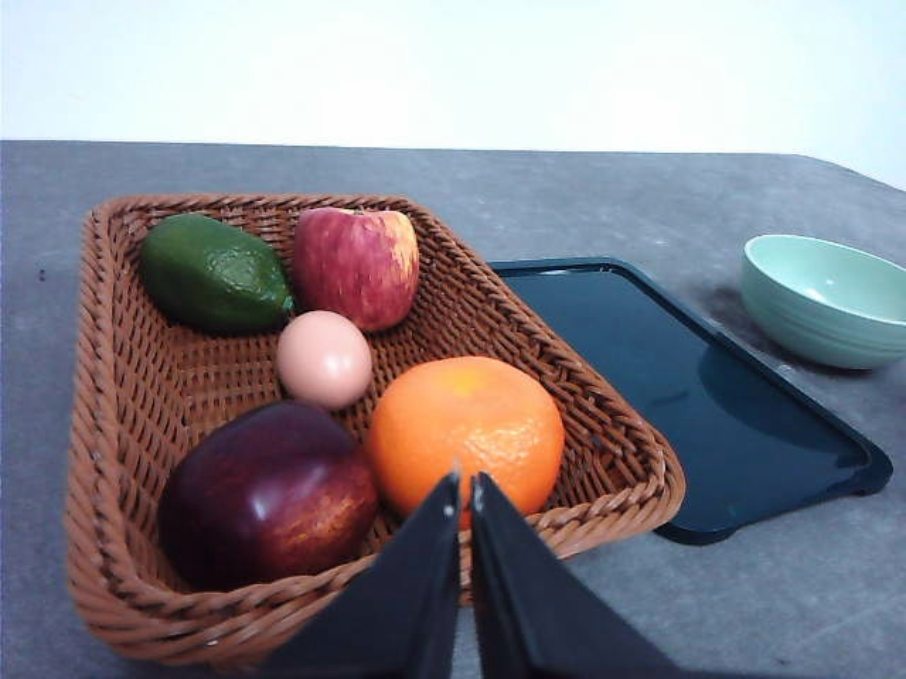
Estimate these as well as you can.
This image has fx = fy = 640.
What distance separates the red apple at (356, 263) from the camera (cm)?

approx. 33.5 centimetres

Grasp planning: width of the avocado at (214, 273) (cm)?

approx. 5.8 centimetres

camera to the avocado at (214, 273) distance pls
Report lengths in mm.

approx. 327 millimetres

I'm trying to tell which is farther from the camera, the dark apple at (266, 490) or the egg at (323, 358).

the egg

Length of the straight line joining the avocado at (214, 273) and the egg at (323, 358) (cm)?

approx. 8.5 centimetres

